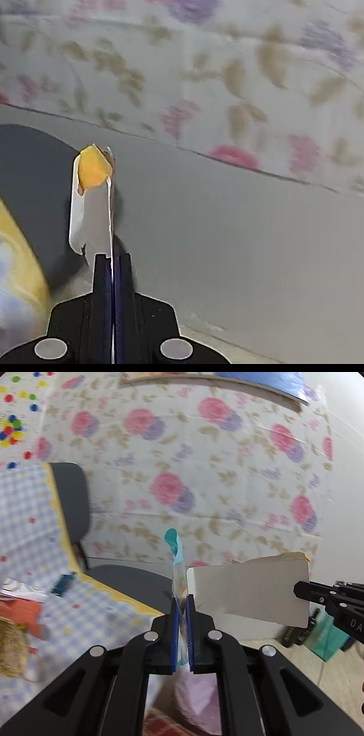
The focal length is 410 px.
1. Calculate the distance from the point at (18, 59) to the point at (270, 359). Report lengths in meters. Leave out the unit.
0.772
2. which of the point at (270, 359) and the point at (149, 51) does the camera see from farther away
point at (270, 359)
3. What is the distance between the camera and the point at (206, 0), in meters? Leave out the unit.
0.495
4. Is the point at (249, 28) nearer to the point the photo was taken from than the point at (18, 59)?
Yes.
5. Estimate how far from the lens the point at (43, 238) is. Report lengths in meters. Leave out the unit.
0.346
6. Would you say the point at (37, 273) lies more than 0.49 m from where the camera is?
No.
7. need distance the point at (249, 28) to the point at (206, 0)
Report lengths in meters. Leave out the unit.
0.067
